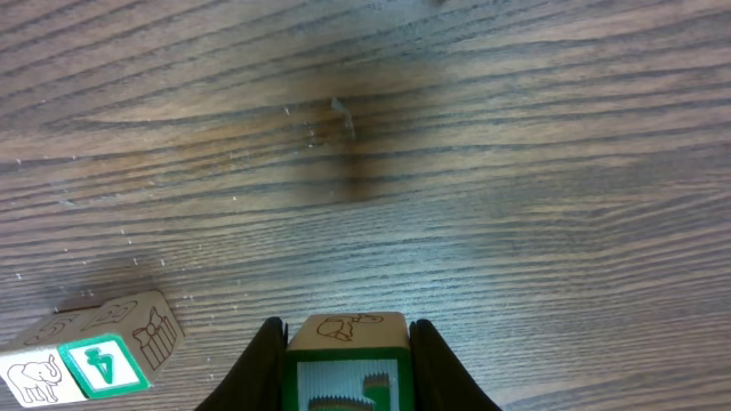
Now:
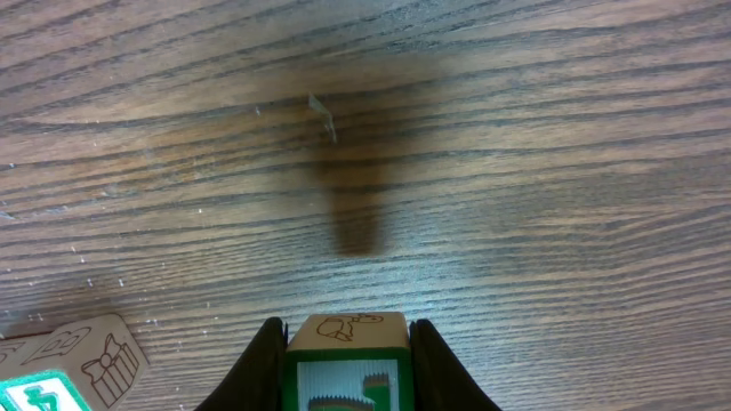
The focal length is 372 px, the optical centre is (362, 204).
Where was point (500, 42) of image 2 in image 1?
[497, 52]
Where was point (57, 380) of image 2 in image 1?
[114, 343]
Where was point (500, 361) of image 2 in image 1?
[498, 335]
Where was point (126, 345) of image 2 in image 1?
[166, 318]
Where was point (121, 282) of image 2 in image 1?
[163, 262]
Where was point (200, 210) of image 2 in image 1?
[234, 198]
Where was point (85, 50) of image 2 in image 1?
[141, 59]
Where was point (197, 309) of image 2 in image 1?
[228, 287]
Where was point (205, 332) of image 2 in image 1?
[235, 308]
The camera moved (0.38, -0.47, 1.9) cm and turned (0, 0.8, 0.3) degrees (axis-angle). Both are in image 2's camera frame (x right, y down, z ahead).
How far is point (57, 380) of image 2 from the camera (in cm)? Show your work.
Same point in image 1: (114, 343)
Lens distortion: small
Corrected for the turn = (114, 343) rotated by (0, -0.8, -0.3) degrees = (107, 346)
Disparity in x = 107 - 57 = 50 px
Pixels from centre = 107 - 362 = -255 px
Depth = (focal length × move right - pixels from centre × move ahead) / disparity = (372 × 0.38 - (-255) × 1.9) / 50 = (141.36 - (-484.5)) / 50 = 625.86 / 50 = 12.5 cm
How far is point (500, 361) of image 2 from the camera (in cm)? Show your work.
Same point in image 1: (498, 335)
Lens distortion: small
Corrected for the turn = (498, 335) rotated by (0, -0.8, -0.3) degrees = (493, 334)
Disparity in y = 334 - 361 = -27 px
Pixels from centre = 334 - 204 = 130 px
Depth = (focal length × move down - pixels from centre × move ahead) / disparity = (372 × (-0.47) - 130 × 1.9) / (-27) = (-174.84 - 247) / (-27) = -421.84 / (-27) = 15.6 cm
